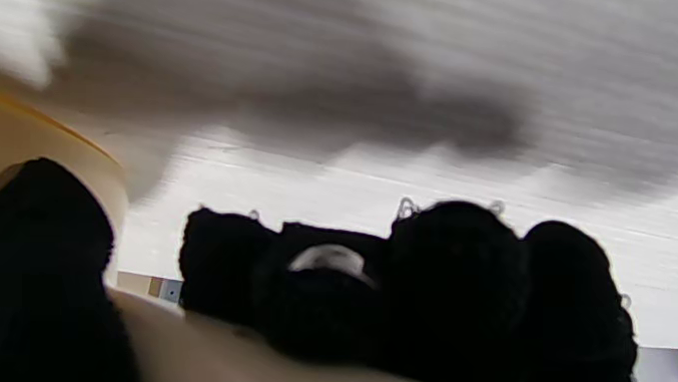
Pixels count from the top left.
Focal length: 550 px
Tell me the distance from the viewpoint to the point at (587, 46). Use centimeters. Somewhere near 6.8cm.
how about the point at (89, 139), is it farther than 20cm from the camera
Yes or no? No.
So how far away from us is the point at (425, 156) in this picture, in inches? Approximately 4.4in.
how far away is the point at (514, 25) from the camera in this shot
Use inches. Around 2.6in.
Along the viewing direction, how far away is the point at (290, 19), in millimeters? Its depth is about 73mm.
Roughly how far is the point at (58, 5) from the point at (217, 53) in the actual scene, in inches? ~0.9in
